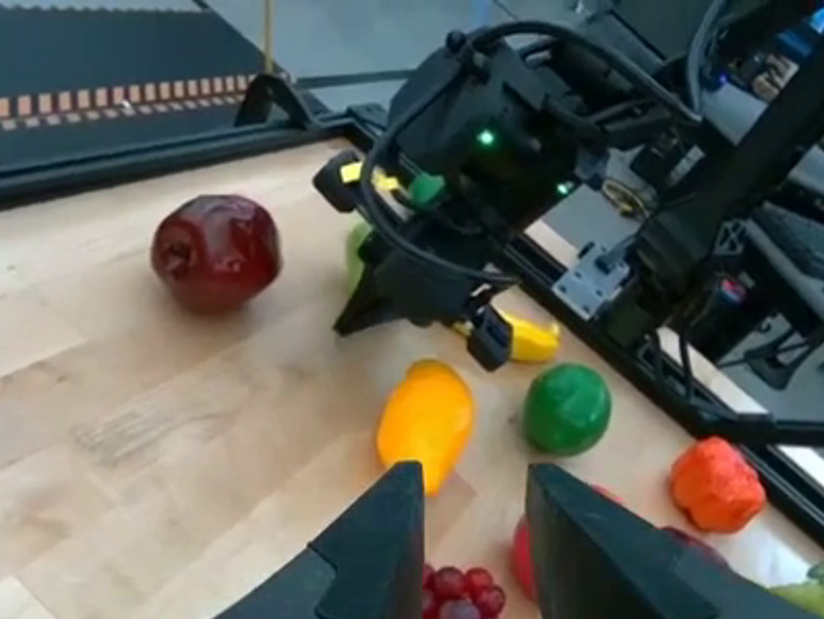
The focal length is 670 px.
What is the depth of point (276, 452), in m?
0.407
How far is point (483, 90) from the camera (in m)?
0.344
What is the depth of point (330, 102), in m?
2.770
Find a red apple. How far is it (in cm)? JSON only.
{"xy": [214, 239], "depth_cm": 41.0}
